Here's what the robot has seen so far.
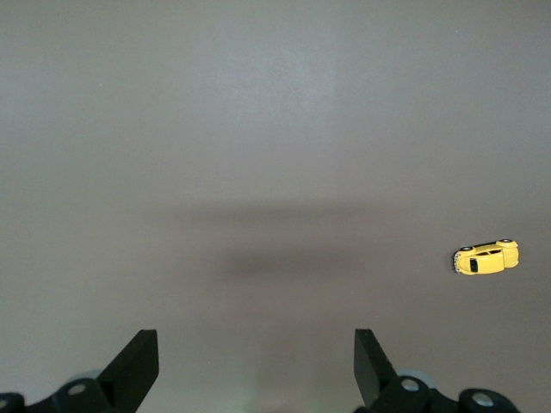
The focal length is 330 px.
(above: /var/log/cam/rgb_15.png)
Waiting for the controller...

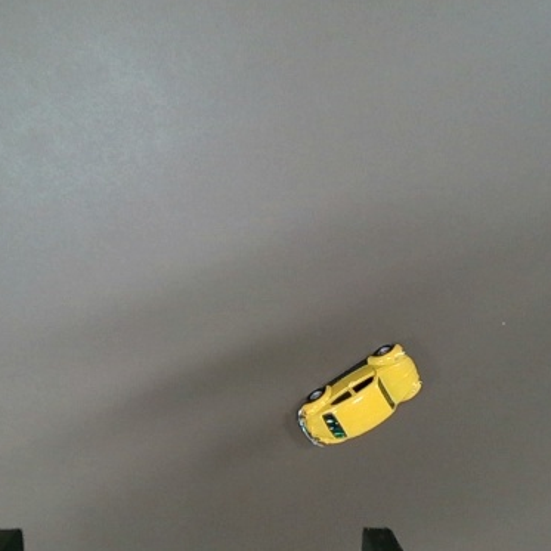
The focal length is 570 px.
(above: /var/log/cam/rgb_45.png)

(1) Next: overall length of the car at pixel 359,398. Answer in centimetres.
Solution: around 11.0 centimetres
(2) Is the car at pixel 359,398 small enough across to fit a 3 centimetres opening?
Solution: no
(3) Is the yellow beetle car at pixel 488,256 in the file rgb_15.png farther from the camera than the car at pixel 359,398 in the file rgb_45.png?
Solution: yes
